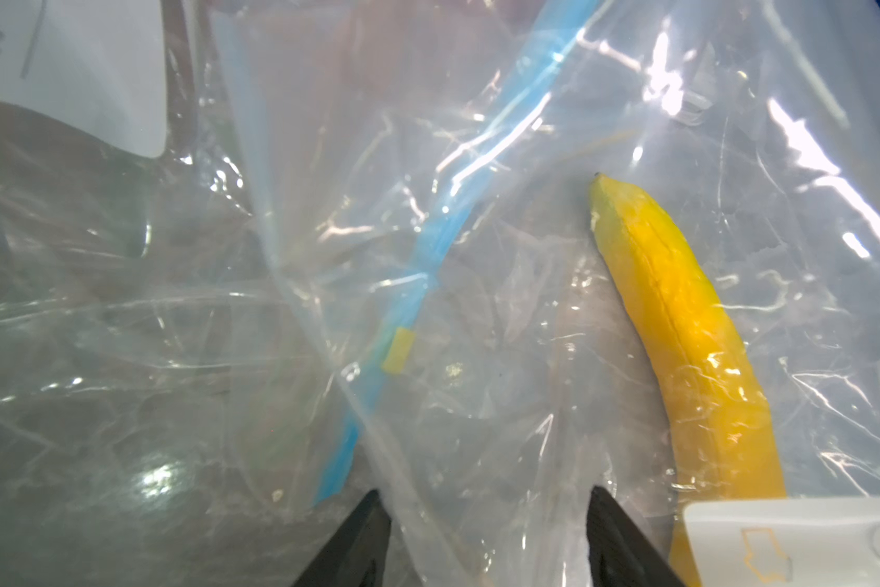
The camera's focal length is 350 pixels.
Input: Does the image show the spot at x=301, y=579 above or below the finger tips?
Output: Below.
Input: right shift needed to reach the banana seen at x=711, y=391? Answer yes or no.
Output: Yes.
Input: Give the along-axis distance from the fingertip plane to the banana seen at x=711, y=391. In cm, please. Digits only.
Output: 4.2
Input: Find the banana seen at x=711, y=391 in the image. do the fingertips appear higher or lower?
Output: Lower.
